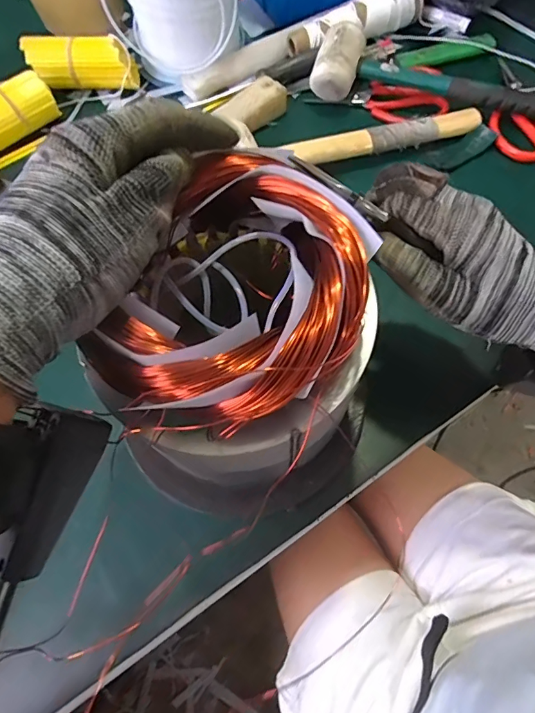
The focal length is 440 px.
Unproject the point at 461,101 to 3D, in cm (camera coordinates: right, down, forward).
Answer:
(21.1, -27.8, 47.8)

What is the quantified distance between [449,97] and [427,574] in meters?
0.52

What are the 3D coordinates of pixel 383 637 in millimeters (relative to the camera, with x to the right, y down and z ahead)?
(110, 266, 414)

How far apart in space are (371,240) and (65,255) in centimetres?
12.9

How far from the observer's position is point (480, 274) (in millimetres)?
239

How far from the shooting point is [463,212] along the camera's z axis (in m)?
0.24

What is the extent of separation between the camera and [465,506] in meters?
0.47

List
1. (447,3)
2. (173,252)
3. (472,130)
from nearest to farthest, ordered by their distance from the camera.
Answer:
(173,252)
(472,130)
(447,3)

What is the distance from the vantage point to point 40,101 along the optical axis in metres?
0.50

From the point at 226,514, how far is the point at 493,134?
46.0 centimetres

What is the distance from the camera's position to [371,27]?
540 mm

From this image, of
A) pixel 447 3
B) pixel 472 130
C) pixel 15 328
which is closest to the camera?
pixel 15 328

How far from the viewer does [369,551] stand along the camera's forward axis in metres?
0.52

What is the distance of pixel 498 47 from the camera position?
51.9 centimetres

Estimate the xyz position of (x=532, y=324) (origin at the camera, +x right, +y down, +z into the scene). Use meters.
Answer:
(0.149, -0.018, 0.247)

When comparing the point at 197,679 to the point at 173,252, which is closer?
the point at 173,252

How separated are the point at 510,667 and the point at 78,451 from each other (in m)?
0.33

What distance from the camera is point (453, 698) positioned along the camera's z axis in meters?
0.33

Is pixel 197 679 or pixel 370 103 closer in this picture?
pixel 370 103

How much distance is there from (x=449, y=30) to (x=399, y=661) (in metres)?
0.71

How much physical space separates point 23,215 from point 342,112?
1.493 feet

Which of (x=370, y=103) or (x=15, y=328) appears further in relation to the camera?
(x=370, y=103)

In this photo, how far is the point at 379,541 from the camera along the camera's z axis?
52.6 centimetres
